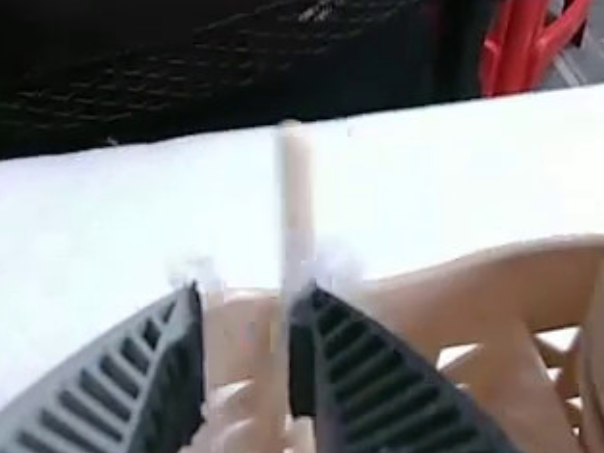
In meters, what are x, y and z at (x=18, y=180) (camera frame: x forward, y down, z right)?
(0.348, -0.018, -0.115)

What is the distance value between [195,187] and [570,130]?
161mm

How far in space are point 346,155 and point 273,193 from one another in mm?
36

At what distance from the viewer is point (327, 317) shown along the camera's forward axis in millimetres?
118

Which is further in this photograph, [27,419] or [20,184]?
[20,184]

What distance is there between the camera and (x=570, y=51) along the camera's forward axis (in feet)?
3.710

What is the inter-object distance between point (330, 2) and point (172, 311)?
1.619 ft

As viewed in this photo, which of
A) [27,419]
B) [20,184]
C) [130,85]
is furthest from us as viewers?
[130,85]

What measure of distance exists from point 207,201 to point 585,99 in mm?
174

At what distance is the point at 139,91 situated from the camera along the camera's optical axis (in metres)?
0.602

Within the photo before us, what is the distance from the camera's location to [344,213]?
13.82 inches

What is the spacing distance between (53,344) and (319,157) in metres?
0.130

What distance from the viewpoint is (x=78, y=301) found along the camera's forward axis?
323mm

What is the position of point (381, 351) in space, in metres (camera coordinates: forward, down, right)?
(0.110, 0.015, 0.009)

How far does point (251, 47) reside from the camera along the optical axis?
1.966 feet

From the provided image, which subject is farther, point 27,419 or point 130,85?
point 130,85

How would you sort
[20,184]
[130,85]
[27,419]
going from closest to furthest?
1. [27,419]
2. [20,184]
3. [130,85]

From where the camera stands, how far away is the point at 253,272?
1.102ft

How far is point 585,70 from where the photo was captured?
3.677 ft

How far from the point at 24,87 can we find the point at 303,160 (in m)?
0.292

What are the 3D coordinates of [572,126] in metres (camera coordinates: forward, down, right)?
(0.383, -0.043, 0.115)

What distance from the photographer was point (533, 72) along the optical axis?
1029mm
